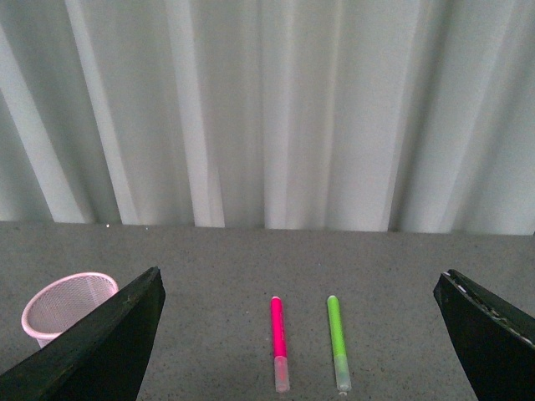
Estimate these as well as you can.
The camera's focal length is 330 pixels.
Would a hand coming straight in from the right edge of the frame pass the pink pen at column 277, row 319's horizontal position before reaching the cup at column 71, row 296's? yes
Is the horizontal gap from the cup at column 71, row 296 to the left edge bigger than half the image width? no
